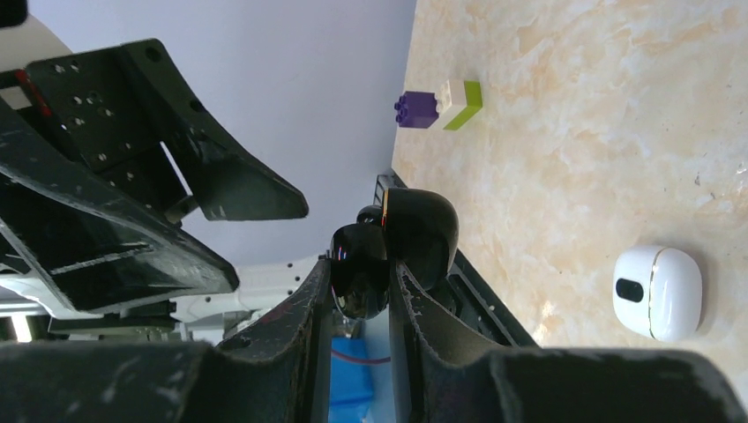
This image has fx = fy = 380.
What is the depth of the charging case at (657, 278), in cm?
21.1
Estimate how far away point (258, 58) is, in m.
0.652
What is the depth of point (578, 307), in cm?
29.1
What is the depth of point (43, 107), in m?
0.163
